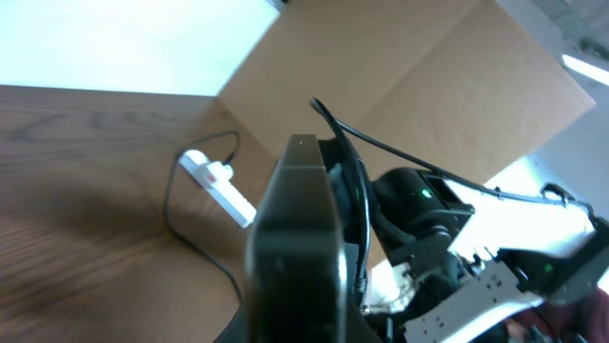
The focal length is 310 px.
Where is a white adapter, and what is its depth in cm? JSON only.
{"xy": [212, 174], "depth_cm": 64.4}
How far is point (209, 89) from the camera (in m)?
1.013
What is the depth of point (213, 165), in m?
0.651
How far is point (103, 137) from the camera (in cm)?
55.2
